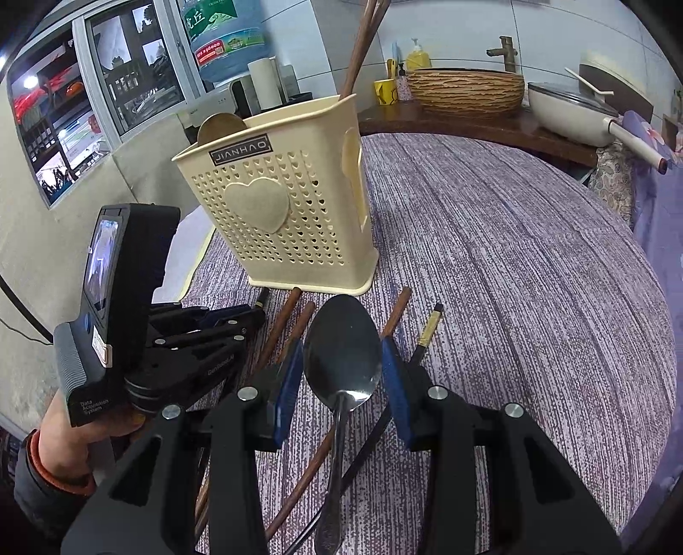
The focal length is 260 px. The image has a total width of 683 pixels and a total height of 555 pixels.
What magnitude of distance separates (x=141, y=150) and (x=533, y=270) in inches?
43.79

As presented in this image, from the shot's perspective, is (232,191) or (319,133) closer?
(319,133)

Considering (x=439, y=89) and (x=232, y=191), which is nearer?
(x=232, y=191)

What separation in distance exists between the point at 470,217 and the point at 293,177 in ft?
0.70

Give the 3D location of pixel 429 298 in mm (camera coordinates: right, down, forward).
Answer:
(74, 18, 210)

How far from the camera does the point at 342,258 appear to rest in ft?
0.67

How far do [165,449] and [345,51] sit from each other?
104.7cm

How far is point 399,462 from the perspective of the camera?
5.03 inches

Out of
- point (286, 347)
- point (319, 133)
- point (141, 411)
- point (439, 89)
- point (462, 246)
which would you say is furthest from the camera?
point (439, 89)

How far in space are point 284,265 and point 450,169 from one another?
30.1cm

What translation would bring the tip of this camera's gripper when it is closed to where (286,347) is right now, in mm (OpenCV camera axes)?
(-45, 20, 74)

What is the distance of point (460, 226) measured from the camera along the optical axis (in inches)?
10.33

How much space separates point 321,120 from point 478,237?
0.660ft

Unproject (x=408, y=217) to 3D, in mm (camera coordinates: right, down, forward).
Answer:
(79, -69, 293)

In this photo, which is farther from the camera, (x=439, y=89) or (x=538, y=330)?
(x=439, y=89)

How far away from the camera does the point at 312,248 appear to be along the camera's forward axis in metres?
0.20

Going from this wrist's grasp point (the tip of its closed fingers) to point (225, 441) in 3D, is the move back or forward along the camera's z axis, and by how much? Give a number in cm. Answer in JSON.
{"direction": "back", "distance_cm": 7.5}

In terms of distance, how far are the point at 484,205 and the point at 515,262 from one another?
0.338 ft

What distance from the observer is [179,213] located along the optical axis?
0.11m

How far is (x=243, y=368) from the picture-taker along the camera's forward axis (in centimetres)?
19.9

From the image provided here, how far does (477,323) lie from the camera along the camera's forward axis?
181 mm

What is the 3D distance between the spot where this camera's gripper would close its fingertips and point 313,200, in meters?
0.10

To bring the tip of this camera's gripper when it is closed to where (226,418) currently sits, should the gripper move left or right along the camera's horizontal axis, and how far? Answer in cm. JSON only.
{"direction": "left", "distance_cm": 3.5}

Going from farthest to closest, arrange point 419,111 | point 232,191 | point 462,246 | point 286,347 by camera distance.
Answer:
point 419,111
point 462,246
point 286,347
point 232,191

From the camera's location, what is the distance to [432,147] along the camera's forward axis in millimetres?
433

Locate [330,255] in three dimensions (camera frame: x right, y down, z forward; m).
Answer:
(-0.008, -0.016, 0.205)

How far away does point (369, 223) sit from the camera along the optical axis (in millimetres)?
228
